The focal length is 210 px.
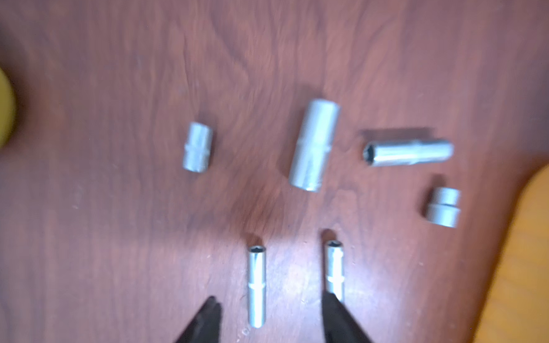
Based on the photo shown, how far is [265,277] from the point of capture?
133 mm

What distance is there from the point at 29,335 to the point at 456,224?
0.955 feet

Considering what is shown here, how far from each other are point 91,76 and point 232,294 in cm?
14.8

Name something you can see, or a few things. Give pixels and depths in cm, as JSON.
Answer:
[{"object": "slim socket", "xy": [257, 285], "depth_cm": 12.9}]

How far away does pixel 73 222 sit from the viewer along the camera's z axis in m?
0.12

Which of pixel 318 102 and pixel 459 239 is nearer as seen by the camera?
pixel 318 102

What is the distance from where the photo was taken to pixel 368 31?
13.3 cm

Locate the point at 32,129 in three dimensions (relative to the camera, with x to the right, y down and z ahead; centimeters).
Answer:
(-13.7, -2.2, 11.8)

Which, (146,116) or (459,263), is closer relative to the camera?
(146,116)

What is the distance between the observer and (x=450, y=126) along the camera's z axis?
14.2 cm

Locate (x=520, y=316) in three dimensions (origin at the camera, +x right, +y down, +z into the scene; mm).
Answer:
(157, 87, 130)

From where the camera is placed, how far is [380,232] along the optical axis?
143mm

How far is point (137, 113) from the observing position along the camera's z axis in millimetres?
123

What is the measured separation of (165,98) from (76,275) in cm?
11.7

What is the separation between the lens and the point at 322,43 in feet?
0.43

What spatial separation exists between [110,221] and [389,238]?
0.18 m

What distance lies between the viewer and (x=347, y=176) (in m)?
0.14
